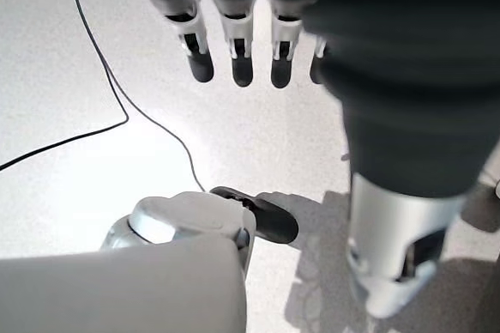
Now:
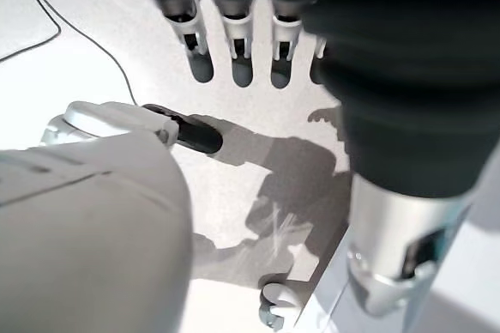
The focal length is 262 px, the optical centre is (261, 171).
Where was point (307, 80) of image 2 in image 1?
hidden
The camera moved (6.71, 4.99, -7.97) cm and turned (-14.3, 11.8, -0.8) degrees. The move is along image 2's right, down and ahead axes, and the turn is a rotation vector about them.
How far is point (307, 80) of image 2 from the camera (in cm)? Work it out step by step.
Same point in image 1: hidden, so can't triangulate
Depth by eye ≈ 57.6 cm
